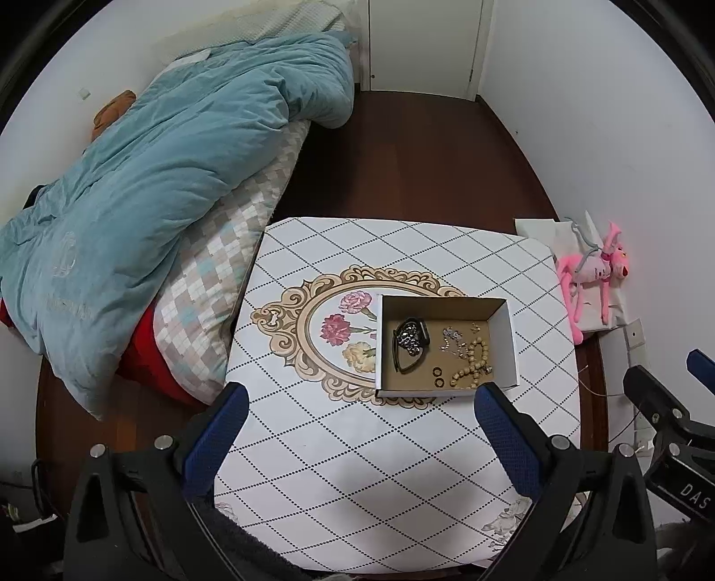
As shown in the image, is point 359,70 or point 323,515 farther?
point 359,70

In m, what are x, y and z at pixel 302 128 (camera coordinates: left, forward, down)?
(0.179, 0.717, -0.547)

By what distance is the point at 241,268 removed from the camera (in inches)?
17.97

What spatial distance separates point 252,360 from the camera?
1.236ft

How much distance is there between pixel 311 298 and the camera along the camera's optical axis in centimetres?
42.0

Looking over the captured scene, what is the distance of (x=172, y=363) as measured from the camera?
0.36 meters

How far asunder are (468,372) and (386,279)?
7.50 inches

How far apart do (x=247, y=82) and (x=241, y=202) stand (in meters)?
0.30

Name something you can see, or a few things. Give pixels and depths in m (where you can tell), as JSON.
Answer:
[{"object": "teal duvet", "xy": [148, 179], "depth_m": 0.315}, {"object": "pink plush toy", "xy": [595, 273], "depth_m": 0.634}, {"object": "dark watch", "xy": [409, 342], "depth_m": 0.371}, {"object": "open cardboard box", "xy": [505, 322], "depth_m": 0.334}, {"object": "wooden bead bracelet", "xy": [474, 364]}, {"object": "patterned table", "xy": [358, 469], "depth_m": 0.311}]

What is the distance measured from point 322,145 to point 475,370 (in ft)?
4.64

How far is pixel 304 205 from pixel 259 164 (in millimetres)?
631

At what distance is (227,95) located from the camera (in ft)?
1.39

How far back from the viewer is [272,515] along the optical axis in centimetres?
27.8

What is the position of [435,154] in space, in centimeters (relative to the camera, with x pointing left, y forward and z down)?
(-41.0, 128.3, -80.4)

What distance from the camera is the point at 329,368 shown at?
14.64 inches

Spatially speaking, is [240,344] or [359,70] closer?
[240,344]

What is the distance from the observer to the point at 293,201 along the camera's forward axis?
1.13m

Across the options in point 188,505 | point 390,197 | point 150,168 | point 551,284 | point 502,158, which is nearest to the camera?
point 188,505
